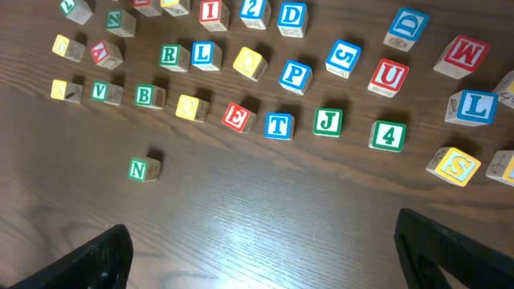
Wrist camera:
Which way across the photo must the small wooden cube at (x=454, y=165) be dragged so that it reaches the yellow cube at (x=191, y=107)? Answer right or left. left
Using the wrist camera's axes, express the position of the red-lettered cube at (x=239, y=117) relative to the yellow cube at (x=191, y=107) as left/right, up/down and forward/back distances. right: 6.5 cm, down: 1.6 cm, back: 2.0 cm
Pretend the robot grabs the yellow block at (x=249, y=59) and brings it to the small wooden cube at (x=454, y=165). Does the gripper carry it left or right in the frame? right
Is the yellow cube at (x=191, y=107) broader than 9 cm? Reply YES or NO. NO
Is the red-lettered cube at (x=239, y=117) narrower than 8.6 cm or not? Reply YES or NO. YES
